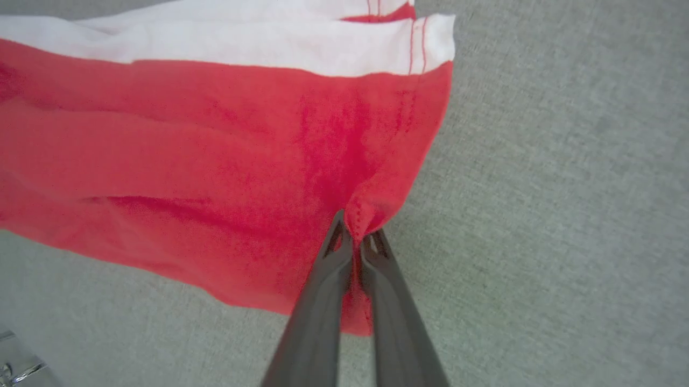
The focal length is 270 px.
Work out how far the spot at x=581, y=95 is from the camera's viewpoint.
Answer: 102 mm
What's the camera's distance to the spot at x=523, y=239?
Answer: 105 mm
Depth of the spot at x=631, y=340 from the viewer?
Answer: 98 mm
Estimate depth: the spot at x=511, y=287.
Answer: 105 mm
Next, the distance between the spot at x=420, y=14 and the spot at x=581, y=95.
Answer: 73 mm
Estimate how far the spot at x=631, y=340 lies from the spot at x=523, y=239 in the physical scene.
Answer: 58 mm
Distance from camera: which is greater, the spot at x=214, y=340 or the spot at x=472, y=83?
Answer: The spot at x=214, y=340
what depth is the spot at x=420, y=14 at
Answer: 112 mm
